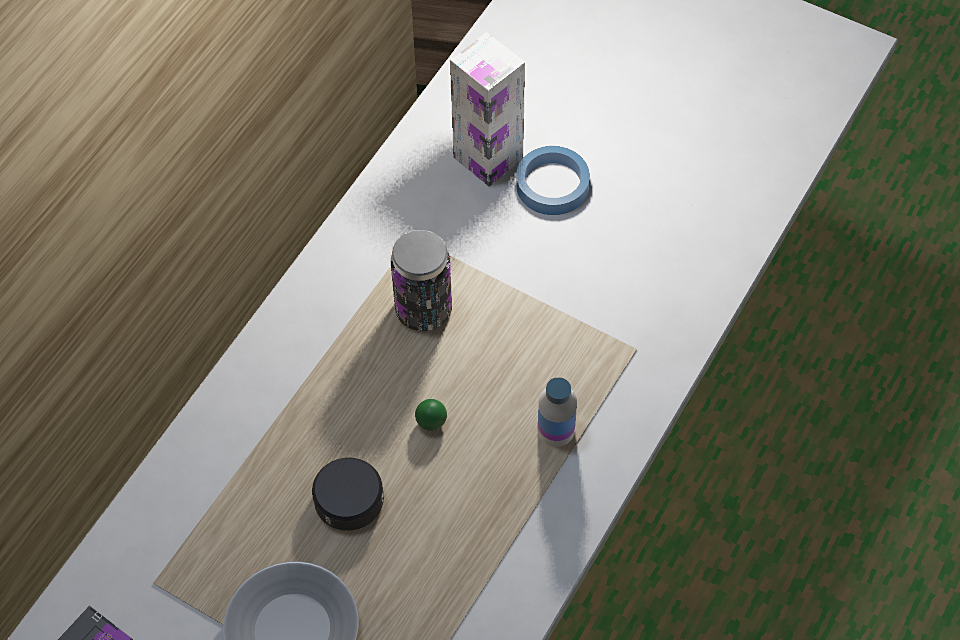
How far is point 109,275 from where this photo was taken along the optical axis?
2514 millimetres

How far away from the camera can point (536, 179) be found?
2.371 meters

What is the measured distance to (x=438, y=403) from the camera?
7.041ft

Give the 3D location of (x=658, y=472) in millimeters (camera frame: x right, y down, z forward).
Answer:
(319, 272, 3098)

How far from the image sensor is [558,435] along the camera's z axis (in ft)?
6.981

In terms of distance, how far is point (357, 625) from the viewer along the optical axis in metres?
2.011

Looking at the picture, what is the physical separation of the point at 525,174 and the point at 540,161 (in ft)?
0.114

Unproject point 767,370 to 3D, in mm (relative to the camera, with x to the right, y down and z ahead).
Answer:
(531, 93, 3206)

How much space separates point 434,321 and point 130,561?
483 mm

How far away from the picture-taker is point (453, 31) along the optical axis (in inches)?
129.06

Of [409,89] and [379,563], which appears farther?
[409,89]

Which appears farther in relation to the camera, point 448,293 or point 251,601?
point 448,293

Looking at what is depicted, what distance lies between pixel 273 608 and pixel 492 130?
680 millimetres

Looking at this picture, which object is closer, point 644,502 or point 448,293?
point 448,293

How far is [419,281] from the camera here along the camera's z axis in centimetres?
214.3

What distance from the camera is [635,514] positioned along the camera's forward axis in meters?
3.055

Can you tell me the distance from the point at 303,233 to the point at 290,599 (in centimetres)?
115.2
